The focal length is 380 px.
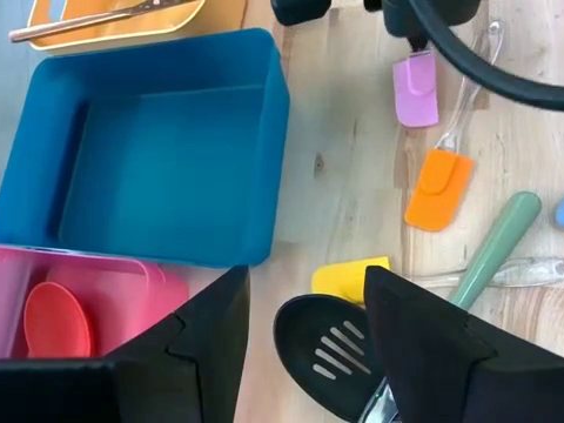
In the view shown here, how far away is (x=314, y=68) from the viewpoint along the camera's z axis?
345 mm

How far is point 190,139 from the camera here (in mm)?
367

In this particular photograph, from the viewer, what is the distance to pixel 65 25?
13.97 inches

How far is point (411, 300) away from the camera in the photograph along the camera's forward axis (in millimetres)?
82

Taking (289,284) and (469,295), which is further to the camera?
(289,284)

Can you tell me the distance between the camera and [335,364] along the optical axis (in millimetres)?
262

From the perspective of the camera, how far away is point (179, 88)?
380 mm

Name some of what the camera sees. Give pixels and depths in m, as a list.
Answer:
- long utensil (95, 18): 0.361 m

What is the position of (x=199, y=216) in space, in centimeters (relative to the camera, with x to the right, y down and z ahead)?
(-7.5, 0.5, 34.3)

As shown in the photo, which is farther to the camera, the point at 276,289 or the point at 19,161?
the point at 19,161

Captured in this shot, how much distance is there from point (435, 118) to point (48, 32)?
0.358 metres

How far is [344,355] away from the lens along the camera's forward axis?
0.263 m

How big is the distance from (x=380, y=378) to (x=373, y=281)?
0.612 feet

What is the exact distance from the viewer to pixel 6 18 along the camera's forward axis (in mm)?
2048

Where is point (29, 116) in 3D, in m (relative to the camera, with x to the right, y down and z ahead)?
(-0.244, -0.092, 0.361)

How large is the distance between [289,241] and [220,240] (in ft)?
0.205

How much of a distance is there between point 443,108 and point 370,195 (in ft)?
0.290

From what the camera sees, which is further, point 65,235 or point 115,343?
point 65,235
